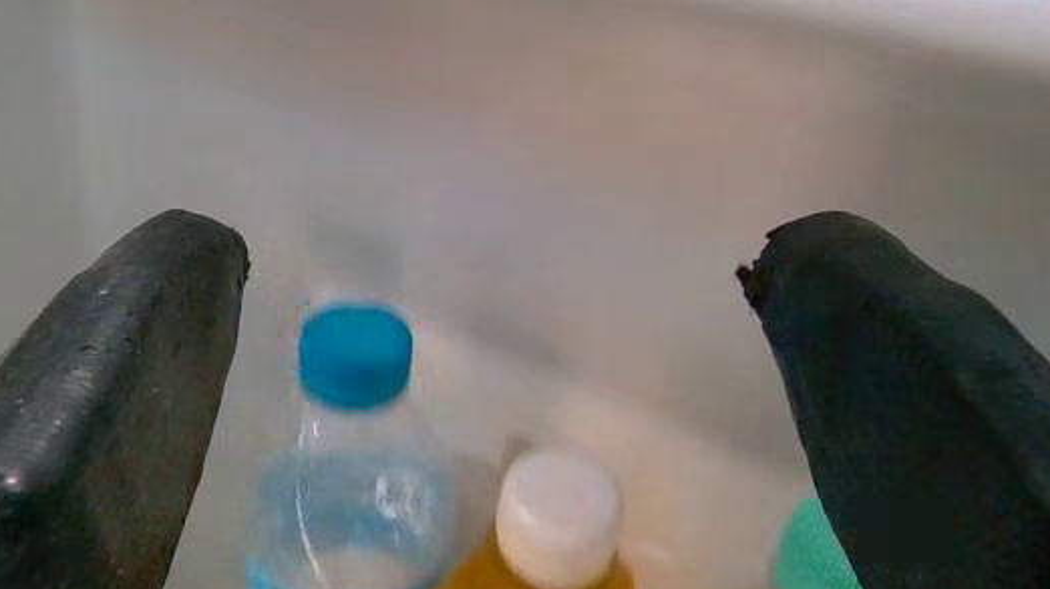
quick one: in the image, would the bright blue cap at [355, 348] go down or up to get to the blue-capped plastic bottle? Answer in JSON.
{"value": "down"}

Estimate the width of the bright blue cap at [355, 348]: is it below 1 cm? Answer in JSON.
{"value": false}

